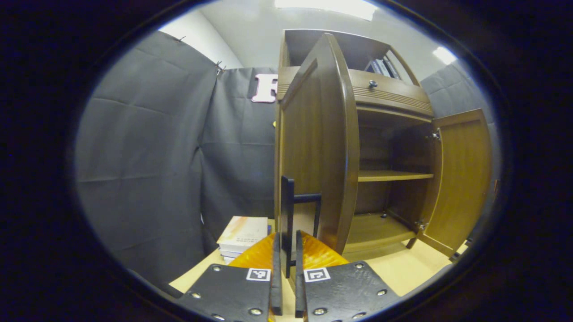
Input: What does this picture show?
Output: A fisheye view from a gripper facing a brown wooden cabinet with its doors open.
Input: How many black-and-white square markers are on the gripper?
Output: Two.
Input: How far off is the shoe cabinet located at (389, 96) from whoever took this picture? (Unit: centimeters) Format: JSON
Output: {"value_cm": 34.1}
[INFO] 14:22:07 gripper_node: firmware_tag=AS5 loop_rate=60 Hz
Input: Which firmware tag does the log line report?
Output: The log line reports the firmware tag AS5.
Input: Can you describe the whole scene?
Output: A brown wooden cabinet stands open, showing a mostly empty interior with a shelf. Dark fabric hangs behind it on the left, with a white letter F near the cabinet and a pale stack of what look like books or boxes below. A black gripper with orange parts reaches in from the bottom, and bright lights shine on the ceiling.
